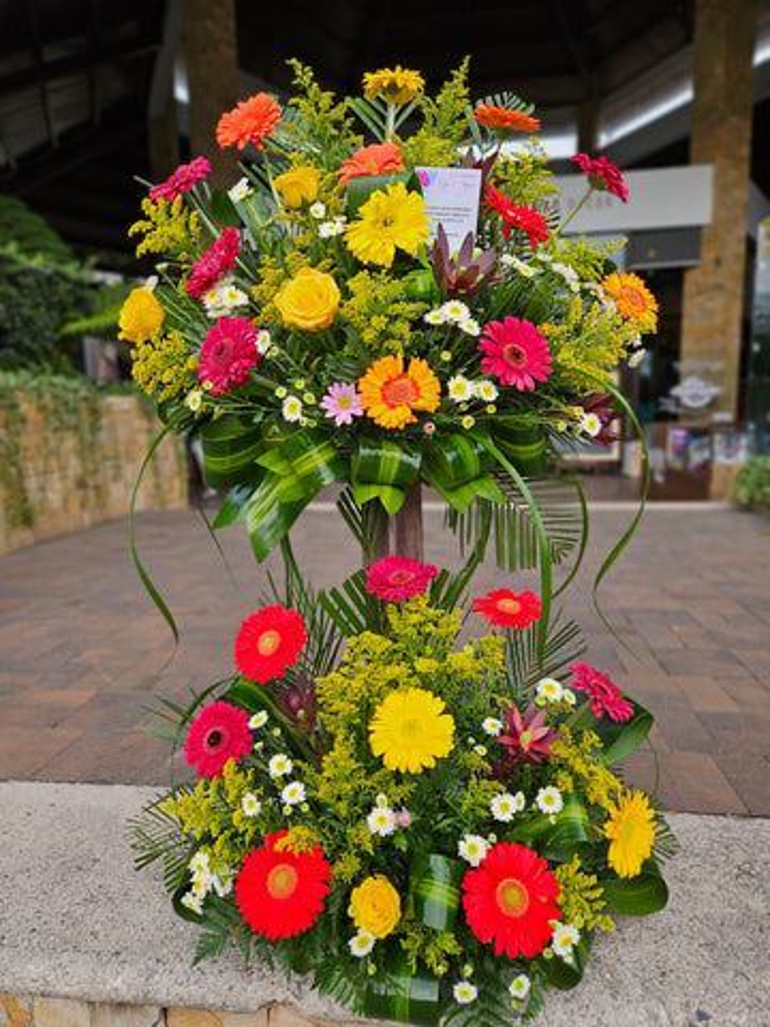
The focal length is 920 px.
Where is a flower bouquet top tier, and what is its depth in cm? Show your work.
Location: (377, 302)
Opposite edges: (125, 319), (642, 285)
Span in the image = √((642 - 125)² + (319 - 285)²) = 518 px
True span ≈ 58.9 cm
Depth = focal length · true span / span in the image = 920 · 58.9 / 518 = 104.6 cm
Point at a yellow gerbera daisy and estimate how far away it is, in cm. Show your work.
Location: (411, 730)
Opposite edges: (386, 764), (437, 696)
Span in the image = √((437 - 386)² + (764 - 696)²) = 85 px
True span ≈ 9.5 cm
Depth = focal length · true span / span in the image = 920 · 9.5 / 85 = 102.8 cm
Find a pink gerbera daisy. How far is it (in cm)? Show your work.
Location: (217, 739)
Opposite edges: (195, 771), (236, 707)
Span in the image = √((236 - 195)² + (771 - 707)²) = 76 px
True span ≈ 9.0 cm
Depth = focal length · true span / span in the image = 920 · 9.0 / 76 = 108.9 cm
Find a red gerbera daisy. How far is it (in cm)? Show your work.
Location: (512, 901)
Opposite edges: (501, 844), (522, 955)
Span in the image = √((522 - 501)² + (955 - 844)²) = 113 px
True span ≈ 12.2 cm
Depth = focal length · true span / span in the image = 920 · 12.2 / 113 = 99.3 cm
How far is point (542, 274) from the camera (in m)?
1.06
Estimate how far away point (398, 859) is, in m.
1.08
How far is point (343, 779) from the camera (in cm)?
104.8
